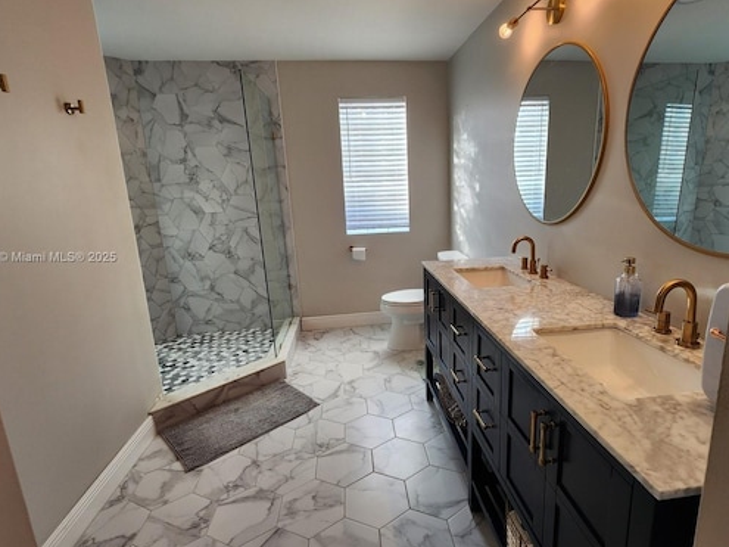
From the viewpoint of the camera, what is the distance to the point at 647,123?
4.02ft

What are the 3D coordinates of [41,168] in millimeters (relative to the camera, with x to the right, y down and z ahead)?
(-1312, -436, 1697)

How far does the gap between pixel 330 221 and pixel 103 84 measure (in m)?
1.96

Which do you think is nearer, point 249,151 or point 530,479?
point 530,479

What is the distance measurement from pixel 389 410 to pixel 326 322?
5.16 feet

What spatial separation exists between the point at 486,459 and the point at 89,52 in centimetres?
265

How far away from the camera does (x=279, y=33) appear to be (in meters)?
2.69

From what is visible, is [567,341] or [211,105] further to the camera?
[211,105]

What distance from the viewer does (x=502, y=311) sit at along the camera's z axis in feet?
4.73

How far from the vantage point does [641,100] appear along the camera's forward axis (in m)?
1.24

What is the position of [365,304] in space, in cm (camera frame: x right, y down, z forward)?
(4, 30, 393)

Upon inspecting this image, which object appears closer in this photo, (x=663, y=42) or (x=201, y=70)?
(x=663, y=42)

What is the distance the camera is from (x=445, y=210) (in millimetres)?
3709

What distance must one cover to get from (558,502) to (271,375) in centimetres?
232

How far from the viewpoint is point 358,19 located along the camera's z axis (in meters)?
2.46

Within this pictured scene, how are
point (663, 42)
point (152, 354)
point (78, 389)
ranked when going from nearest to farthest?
point (663, 42)
point (78, 389)
point (152, 354)

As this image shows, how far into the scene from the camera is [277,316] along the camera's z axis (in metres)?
3.63

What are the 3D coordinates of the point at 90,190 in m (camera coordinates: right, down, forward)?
(-1.32, -0.41, 1.99)

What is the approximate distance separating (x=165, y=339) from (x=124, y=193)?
1950mm

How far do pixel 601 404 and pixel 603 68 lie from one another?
4.27 feet

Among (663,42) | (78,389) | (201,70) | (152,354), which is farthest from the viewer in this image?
(201,70)

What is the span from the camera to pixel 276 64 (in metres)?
3.33

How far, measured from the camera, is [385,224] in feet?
12.3
